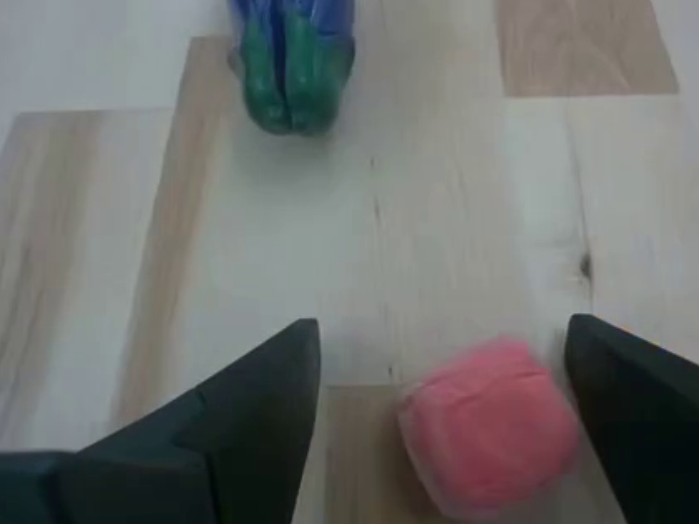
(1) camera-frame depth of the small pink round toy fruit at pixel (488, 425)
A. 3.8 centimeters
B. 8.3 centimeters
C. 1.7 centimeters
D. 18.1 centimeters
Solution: B
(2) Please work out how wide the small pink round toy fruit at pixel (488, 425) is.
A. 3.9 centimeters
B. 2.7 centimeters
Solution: B
